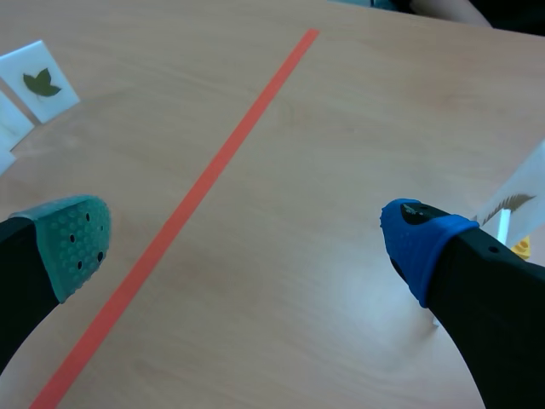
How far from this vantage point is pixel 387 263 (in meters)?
0.326

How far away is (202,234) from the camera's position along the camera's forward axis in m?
0.355

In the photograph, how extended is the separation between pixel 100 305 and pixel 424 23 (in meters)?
0.614

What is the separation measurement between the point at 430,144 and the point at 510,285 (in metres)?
0.377

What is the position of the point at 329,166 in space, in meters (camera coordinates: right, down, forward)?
(0.061, -0.043, 0.394)

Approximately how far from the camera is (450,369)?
27.4 centimetres

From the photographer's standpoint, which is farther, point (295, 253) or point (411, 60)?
point (411, 60)

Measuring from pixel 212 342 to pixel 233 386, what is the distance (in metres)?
0.041

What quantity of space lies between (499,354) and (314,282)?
10.05 inches

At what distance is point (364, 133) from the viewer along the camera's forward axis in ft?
1.380

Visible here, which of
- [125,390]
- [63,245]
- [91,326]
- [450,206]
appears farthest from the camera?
[450,206]

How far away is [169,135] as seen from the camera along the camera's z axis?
43.7 cm

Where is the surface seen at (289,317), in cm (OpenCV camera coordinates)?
(1.1, 10.5, 30.4)

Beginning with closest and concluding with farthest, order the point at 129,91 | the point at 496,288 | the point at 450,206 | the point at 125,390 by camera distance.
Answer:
the point at 496,288 < the point at 125,390 < the point at 450,206 < the point at 129,91

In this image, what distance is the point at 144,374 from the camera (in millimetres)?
284

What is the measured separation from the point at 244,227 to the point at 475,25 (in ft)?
1.654

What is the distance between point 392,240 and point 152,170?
0.358 metres

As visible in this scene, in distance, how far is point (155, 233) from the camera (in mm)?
359

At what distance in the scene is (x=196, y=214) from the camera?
0.369 metres

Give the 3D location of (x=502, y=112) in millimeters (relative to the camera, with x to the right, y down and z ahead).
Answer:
(291, -117, 426)

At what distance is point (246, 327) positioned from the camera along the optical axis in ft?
0.988

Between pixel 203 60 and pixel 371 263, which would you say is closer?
pixel 371 263

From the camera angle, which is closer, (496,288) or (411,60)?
(496,288)
